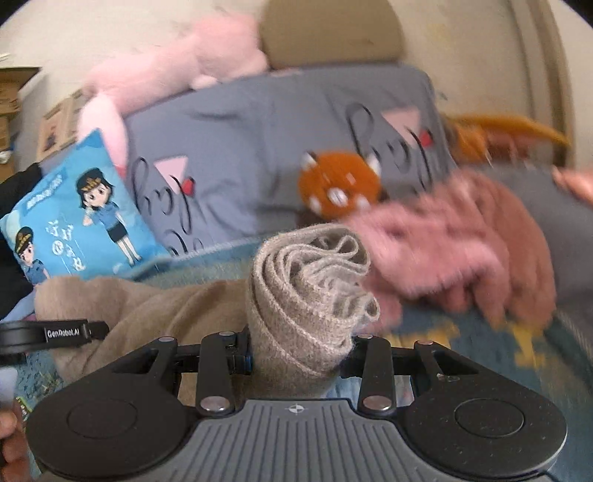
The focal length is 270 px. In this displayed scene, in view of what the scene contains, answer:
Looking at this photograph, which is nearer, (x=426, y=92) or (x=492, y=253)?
(x=492, y=253)

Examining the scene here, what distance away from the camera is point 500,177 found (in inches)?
17.08

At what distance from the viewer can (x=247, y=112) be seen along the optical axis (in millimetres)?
585

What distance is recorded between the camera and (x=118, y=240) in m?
0.55

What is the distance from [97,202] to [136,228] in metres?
0.13

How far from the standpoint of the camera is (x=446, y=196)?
42.4cm

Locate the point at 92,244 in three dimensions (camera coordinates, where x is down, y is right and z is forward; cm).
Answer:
(-3.0, -48.0, 51.0)

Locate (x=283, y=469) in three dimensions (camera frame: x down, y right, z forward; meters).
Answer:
(0.038, -0.002, 0.038)

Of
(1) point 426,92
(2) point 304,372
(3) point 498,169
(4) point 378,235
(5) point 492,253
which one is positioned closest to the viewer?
(2) point 304,372

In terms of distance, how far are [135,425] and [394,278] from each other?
0.30m

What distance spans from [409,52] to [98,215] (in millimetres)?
1011

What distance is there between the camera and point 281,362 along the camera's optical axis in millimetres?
93

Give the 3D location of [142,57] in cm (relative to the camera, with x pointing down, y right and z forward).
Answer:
(-58.3, -44.8, 53.9)

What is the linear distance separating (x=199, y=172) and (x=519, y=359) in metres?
0.72

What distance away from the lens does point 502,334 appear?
0.27m

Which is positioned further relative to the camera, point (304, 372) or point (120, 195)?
point (120, 195)

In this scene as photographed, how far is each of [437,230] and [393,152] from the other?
313 mm

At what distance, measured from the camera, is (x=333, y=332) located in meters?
0.10

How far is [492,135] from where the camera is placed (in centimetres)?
50.4

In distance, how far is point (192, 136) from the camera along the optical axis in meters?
0.61

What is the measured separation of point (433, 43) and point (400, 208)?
0.72 meters

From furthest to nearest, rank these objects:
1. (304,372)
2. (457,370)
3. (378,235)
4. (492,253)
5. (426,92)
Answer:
1. (426,92)
2. (378,235)
3. (492,253)
4. (304,372)
5. (457,370)

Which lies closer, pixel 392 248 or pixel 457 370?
pixel 457 370
